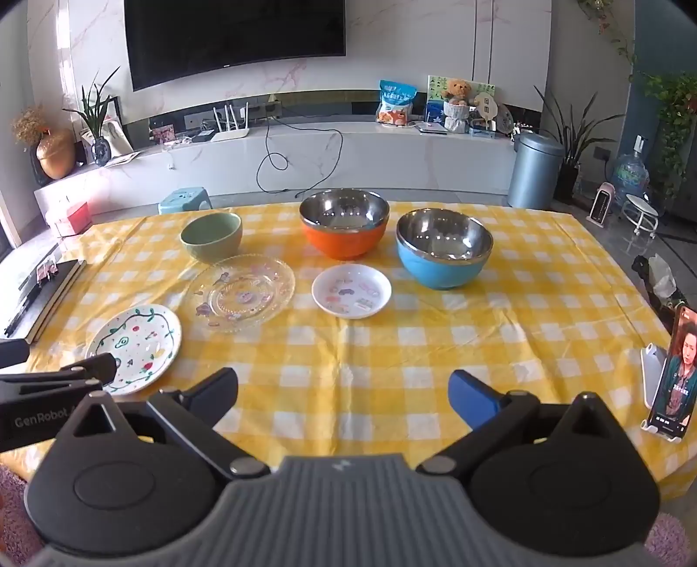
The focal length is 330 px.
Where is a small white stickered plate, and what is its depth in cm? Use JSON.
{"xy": [347, 290], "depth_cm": 42.5}
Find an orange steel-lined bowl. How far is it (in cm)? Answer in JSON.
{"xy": [347, 217], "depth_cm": 49.2}
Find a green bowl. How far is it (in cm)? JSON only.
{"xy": [214, 244], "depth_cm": 43.4}
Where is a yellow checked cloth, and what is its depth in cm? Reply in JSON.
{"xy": [553, 322], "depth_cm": 37.7}
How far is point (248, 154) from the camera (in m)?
1.498
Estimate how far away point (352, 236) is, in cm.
42.3
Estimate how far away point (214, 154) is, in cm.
149.0
